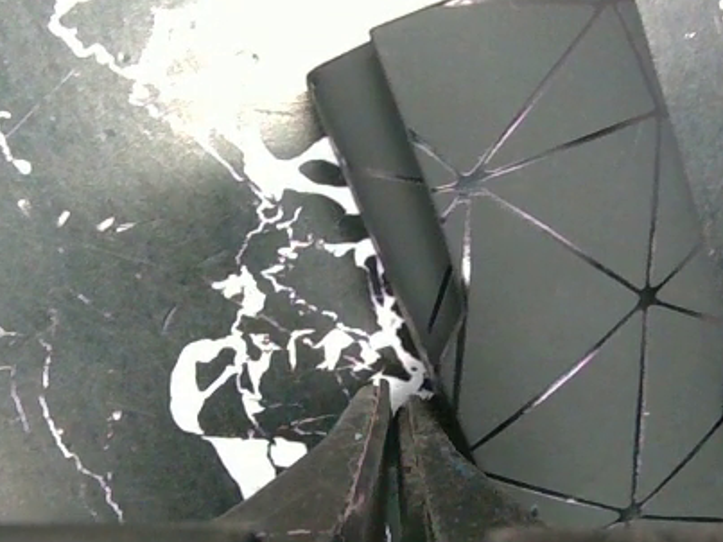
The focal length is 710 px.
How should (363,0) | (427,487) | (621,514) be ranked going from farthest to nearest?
(363,0) → (621,514) → (427,487)

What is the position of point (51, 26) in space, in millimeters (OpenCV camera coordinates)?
(-56, -44, 132)

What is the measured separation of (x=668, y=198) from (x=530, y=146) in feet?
0.086

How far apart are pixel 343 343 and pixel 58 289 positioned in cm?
5.7

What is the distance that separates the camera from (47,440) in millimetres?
143

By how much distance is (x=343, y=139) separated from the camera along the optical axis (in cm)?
11.4

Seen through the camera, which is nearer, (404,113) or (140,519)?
(404,113)

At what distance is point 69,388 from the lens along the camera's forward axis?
0.466 ft

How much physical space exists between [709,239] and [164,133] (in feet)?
0.383

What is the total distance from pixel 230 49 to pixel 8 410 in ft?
0.273

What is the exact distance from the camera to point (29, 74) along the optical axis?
0.133m

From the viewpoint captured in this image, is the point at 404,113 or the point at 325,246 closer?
the point at 404,113

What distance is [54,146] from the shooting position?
0.444ft

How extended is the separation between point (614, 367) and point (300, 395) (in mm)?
65

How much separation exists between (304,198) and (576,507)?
77 mm

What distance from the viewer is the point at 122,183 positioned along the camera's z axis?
138 mm

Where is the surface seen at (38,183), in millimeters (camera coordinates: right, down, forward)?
(-60, -16, 136)

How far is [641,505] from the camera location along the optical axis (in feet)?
0.386

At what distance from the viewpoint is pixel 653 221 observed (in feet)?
0.370

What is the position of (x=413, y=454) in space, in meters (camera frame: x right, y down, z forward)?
(0.008, 0.028, 0.105)

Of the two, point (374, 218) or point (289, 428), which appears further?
point (289, 428)

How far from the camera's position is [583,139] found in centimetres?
10.8

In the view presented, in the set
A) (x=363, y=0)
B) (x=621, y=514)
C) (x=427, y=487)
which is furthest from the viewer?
(x=363, y=0)
